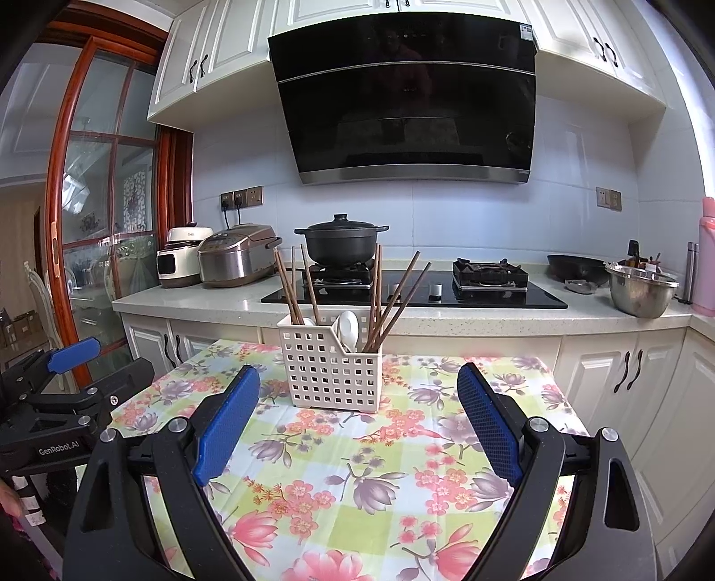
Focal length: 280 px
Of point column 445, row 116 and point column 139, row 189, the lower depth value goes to point column 445, row 116.
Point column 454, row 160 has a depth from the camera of 0.866 m.
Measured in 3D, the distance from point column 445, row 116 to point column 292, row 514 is 1.059 m.
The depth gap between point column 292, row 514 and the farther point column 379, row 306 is 0.211 m.
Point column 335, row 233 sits 0.763 m from the camera.
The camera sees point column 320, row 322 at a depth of 0.445 m.
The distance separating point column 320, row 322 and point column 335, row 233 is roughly 0.386 m.
